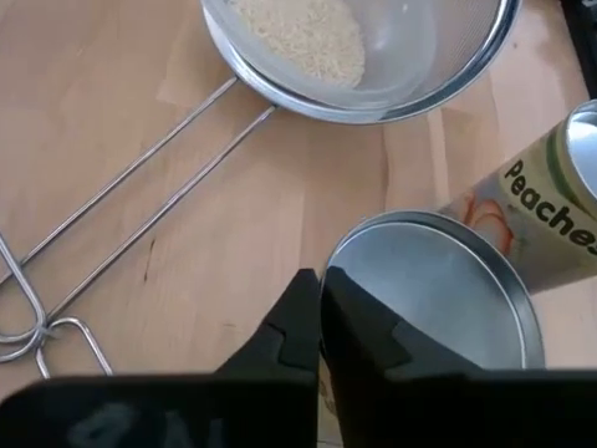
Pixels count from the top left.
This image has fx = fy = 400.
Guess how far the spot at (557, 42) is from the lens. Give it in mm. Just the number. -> 368
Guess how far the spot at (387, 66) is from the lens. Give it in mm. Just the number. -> 246
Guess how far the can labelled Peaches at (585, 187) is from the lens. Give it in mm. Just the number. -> 151
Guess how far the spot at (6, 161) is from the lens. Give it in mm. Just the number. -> 190
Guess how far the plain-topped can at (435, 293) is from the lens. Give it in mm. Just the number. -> 122
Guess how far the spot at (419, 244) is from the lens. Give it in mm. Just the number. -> 125
